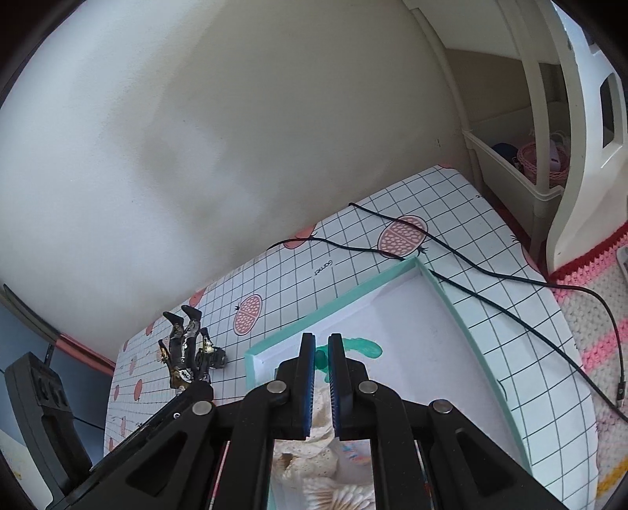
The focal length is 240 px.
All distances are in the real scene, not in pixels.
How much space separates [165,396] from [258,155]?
1.682 feet

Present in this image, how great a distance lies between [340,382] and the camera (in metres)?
0.08

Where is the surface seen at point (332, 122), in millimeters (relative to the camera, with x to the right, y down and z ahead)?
(22, -251, 336)

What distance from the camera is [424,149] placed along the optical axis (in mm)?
367

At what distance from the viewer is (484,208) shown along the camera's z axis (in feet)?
0.77

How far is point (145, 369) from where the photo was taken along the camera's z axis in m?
0.51

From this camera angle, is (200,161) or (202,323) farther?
(202,323)

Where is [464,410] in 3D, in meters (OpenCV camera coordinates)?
(0.120, 0.111, 0.149)

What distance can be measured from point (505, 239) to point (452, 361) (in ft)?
0.48

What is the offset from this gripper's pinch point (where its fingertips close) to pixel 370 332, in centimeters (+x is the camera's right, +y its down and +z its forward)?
(5.2, 2.1, 11.3)

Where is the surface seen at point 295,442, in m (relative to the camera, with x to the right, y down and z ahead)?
(-0.020, 0.141, 0.170)

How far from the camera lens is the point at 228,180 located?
0.40 meters

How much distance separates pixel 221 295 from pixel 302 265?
0.638 ft

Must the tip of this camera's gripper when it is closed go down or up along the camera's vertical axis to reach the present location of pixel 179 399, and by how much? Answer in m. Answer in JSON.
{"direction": "down", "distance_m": 0.049}

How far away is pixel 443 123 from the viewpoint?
322 mm

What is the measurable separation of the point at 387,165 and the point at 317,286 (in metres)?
0.26

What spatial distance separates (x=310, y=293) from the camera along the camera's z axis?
0.32 meters

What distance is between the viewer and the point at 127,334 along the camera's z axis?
828 millimetres

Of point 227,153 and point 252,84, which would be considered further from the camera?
point 227,153

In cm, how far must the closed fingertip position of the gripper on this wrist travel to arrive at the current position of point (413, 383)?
11.8

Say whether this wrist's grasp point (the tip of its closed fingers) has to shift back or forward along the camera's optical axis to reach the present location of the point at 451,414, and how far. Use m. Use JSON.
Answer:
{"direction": "back", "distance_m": 0.072}

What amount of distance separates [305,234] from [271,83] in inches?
10.23

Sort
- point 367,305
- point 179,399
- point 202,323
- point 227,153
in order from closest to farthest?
point 179,399
point 367,305
point 227,153
point 202,323

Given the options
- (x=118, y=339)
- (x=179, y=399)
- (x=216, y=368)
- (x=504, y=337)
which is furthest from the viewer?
(x=118, y=339)

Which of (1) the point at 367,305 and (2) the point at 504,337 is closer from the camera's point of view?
(2) the point at 504,337

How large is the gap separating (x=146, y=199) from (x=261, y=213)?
0.26 m

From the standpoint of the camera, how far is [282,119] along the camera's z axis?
1.074 ft
